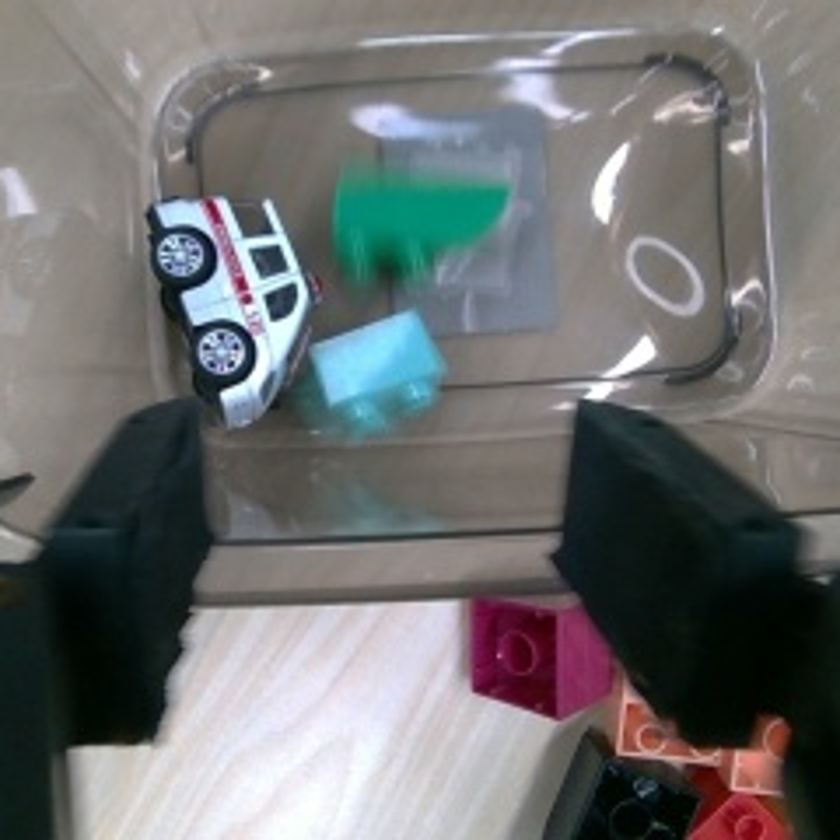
Prompt: To shift a zoomed-in viewing window from the white toy car over to the green block located at column 418, row 218, would the window move right or left?
Response: right

Prompt: Name the side of the green block located at column 418, row 218 where the white toy car isn't, left or right.
Response: right

Prompt: Which has less clearance from the photo's bottom edge, the green block located at column 418, row 218 or the pale blue block located at column 376, row 372?
Response: the pale blue block

